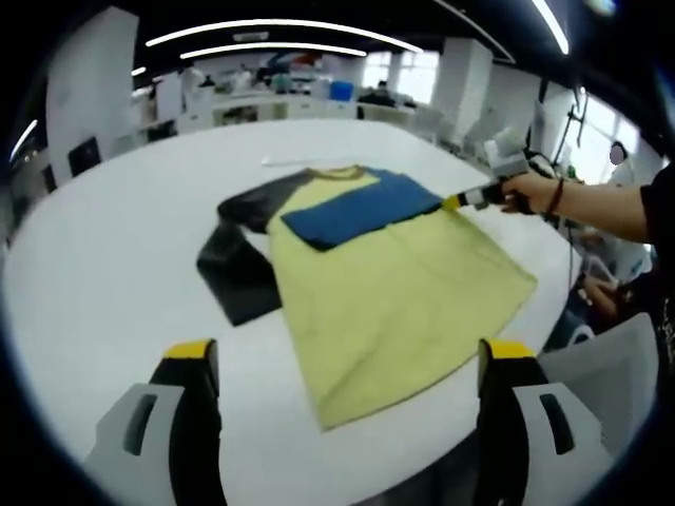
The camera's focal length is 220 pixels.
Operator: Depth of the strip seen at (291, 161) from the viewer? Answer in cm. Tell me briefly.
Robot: Along the camera's viewing axis, the strip seen at (291, 161) is 49.1 cm out.
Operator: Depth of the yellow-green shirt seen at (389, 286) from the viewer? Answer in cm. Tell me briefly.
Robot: Along the camera's viewing axis, the yellow-green shirt seen at (389, 286) is 24.4 cm out.
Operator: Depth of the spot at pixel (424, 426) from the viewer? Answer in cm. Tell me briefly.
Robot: Along the camera's viewing axis, the spot at pixel (424, 426) is 13.1 cm out.
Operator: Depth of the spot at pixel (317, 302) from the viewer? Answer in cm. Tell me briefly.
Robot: Along the camera's viewing axis, the spot at pixel (317, 302) is 21.8 cm out.
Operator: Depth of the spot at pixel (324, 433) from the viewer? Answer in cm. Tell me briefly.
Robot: Along the camera's viewing axis, the spot at pixel (324, 433) is 12.4 cm out.
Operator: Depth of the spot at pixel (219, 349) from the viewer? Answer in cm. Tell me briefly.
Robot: Along the camera's viewing axis, the spot at pixel (219, 349) is 16.2 cm out.
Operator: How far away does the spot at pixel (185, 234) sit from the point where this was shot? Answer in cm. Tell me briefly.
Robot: The z-distance from the camera to the spot at pixel (185, 234) is 26.4 cm.
